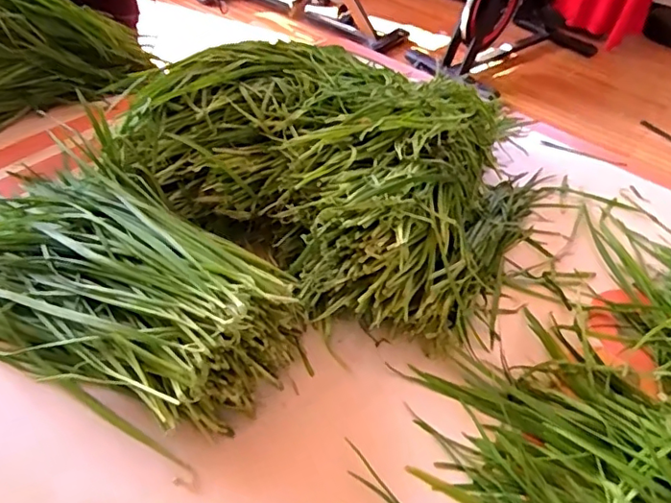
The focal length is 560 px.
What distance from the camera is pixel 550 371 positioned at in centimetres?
46.3

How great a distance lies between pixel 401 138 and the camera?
0.538 m

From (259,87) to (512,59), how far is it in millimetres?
2366

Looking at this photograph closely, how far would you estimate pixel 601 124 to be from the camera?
214.6cm

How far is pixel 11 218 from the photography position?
50.4 cm

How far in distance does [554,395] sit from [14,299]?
43.2cm

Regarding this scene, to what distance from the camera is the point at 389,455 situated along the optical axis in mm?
409

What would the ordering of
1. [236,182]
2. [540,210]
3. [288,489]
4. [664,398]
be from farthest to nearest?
[540,210], [236,182], [664,398], [288,489]

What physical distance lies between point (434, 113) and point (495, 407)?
294mm

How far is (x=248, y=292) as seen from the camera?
1.348 ft

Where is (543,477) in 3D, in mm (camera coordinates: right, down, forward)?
(149, 161, 402)

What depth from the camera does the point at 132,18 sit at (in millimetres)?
1114

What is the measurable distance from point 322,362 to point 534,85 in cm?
222.9

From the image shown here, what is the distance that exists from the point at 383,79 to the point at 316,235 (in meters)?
0.258

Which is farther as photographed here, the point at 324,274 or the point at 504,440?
the point at 324,274

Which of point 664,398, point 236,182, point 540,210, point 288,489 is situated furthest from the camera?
point 540,210

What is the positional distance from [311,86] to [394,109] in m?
0.087

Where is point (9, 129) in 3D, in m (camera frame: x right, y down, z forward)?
(-0.364, -0.137, 0.632)

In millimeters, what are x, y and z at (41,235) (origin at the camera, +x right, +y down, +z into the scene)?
(-241, -13, 467)

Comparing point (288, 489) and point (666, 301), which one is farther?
point (666, 301)

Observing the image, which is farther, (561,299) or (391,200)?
(561,299)

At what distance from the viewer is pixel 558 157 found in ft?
2.372

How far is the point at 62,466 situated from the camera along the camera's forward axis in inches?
15.19
